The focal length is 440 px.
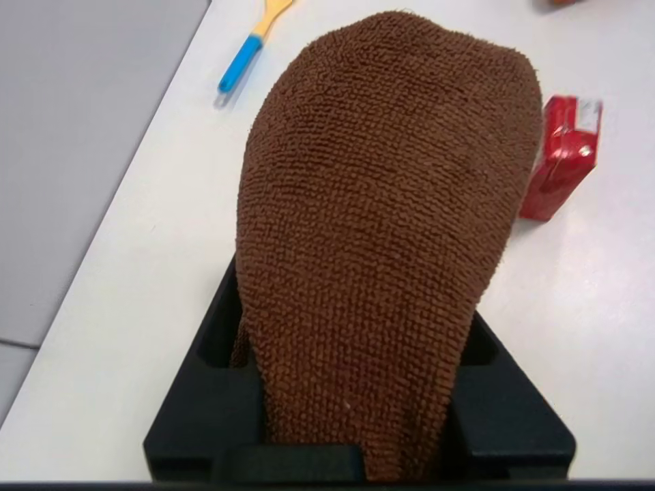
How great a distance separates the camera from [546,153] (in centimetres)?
28.5

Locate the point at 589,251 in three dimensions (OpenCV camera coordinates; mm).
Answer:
(196, 5, 346)

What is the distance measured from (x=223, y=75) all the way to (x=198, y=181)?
0.425ft

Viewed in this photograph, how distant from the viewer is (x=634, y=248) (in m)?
0.34

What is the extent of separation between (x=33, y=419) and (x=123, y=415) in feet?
0.28

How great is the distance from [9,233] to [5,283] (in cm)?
4.1

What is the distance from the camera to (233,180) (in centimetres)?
41.4

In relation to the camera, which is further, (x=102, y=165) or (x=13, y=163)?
(x=102, y=165)

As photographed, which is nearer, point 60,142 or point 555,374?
point 555,374

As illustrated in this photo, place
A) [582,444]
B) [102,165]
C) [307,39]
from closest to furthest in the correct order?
[582,444] → [102,165] → [307,39]

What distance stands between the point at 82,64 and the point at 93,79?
1.6cm

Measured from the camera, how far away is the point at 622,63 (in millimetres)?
401

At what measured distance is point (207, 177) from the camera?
16.47 inches

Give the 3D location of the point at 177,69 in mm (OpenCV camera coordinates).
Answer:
(-166, -194, 472)

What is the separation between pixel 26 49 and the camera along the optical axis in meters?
0.30

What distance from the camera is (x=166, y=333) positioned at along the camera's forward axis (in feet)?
1.20

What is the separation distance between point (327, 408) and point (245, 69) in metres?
0.45

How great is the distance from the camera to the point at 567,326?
33.0 centimetres

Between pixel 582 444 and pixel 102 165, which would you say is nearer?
pixel 582 444

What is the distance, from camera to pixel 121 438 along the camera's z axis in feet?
1.11

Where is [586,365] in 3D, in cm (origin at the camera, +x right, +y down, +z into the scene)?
(17.9, 8.4, 31.8)

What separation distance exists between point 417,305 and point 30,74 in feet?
1.18

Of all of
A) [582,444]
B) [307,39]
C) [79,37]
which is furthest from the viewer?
[307,39]
